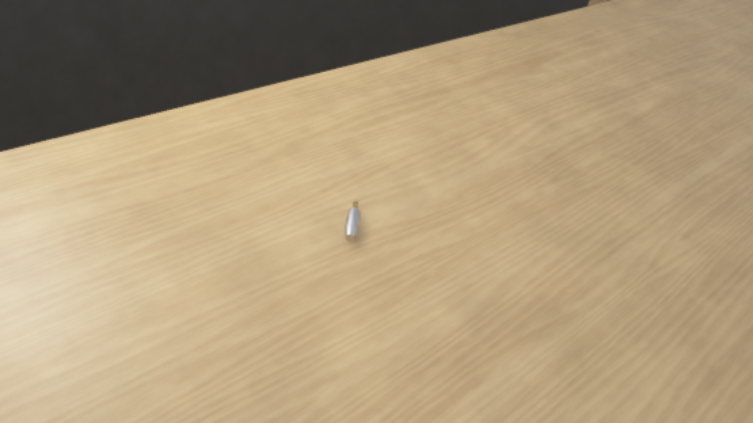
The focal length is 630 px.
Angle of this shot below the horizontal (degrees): 40
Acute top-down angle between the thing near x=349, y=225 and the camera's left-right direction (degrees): 85
